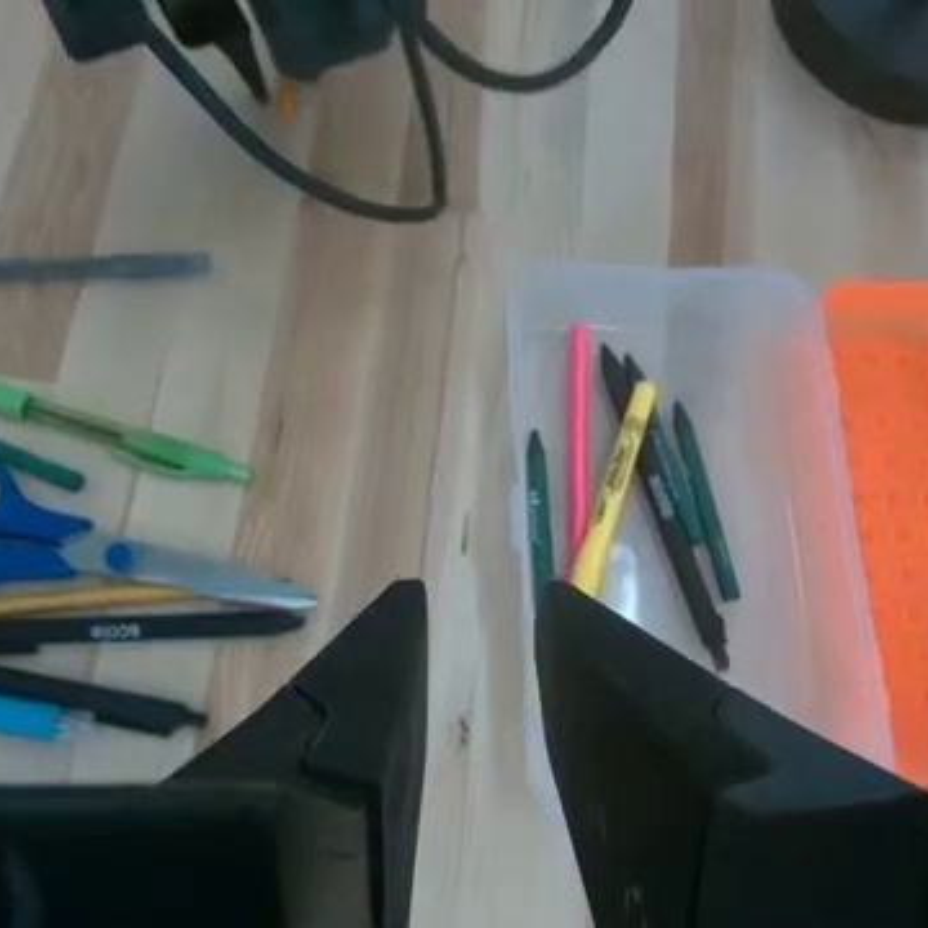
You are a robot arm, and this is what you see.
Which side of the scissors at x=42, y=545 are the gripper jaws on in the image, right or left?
right

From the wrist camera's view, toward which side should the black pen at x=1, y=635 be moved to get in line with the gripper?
right

